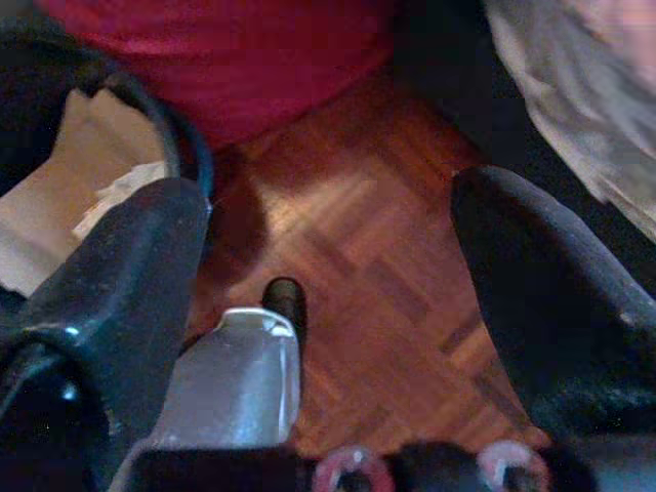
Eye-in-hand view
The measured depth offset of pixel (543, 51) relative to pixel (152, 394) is 30.7 cm.
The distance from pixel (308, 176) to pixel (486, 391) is 43.3 cm.
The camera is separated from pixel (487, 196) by 8.3 cm.
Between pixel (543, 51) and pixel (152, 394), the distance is 43.5 cm.
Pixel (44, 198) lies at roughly 49.8 cm from the camera.
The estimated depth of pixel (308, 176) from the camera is 64.2 cm.
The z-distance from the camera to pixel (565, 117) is 41.9 cm.
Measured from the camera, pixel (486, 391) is 63.9 cm away.
